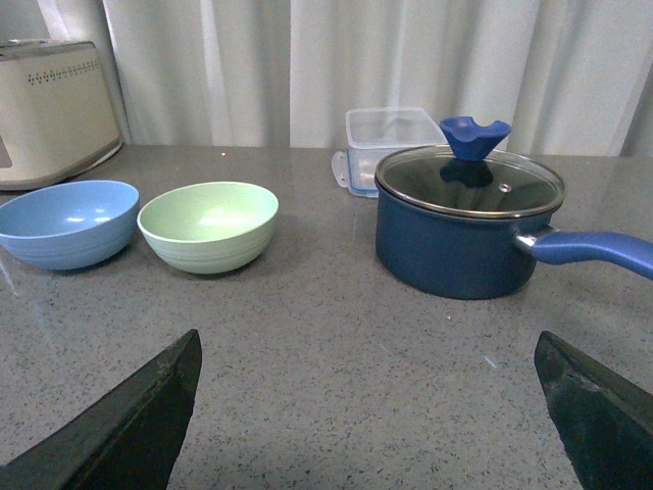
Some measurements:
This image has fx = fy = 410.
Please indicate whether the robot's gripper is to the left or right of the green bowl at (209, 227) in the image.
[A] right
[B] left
A
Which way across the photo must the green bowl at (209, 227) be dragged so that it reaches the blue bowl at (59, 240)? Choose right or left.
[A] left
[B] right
A
